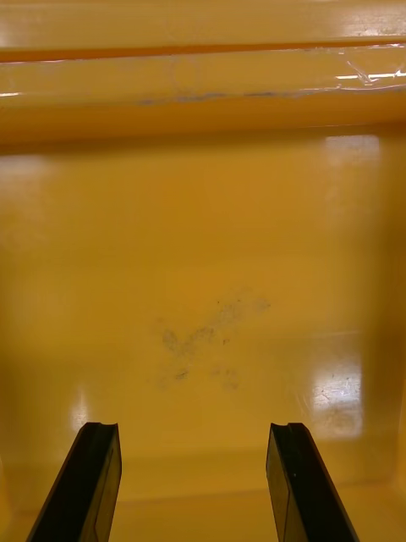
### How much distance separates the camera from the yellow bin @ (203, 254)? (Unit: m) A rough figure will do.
About 0.21 metres.

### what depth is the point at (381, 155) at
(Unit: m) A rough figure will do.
I'd say 0.20 metres.

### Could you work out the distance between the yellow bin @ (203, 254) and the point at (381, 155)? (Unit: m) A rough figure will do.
Roughly 0.12 metres in a straight line.

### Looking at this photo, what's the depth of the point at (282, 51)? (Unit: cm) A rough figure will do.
13 centimetres or so.

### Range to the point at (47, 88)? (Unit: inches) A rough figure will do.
5 inches.

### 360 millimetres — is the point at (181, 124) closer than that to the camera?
yes

